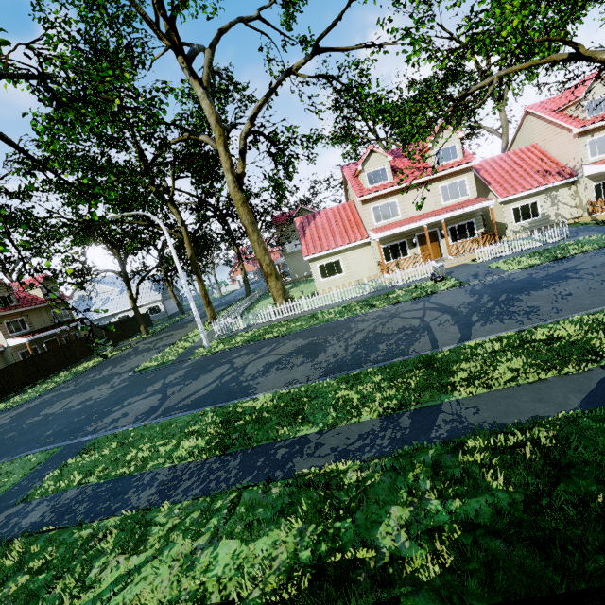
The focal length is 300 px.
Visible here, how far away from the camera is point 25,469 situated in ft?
30.6

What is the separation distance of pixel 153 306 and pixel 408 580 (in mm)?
47860

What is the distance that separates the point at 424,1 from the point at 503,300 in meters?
10.7

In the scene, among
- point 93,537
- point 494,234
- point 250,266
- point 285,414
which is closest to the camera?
point 93,537

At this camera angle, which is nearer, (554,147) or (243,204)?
(243,204)

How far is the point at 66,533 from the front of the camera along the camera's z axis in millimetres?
5988

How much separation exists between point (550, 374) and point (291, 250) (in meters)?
36.9

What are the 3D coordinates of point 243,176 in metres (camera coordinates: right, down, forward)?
(-4.03, -8.60, 20.62)

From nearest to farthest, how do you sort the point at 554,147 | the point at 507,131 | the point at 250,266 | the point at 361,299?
1. the point at 361,299
2. the point at 554,147
3. the point at 507,131
4. the point at 250,266

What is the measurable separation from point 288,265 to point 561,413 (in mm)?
37957

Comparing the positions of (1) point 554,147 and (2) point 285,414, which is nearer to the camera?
(2) point 285,414

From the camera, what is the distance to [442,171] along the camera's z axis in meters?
21.1

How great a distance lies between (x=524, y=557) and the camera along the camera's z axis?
10.6 ft

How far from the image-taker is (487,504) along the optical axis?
4035mm

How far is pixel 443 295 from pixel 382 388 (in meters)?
9.20

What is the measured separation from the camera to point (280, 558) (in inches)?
163

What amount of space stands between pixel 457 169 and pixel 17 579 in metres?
26.3

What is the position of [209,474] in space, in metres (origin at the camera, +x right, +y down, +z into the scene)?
(-2.00, 3.68, 6.48)

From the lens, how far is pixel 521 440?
15.5ft

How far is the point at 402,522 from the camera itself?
4.14 metres

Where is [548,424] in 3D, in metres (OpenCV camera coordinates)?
(4.10, 2.04, 5.04)

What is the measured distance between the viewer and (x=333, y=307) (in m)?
19.1

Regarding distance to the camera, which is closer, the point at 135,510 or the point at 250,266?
the point at 135,510
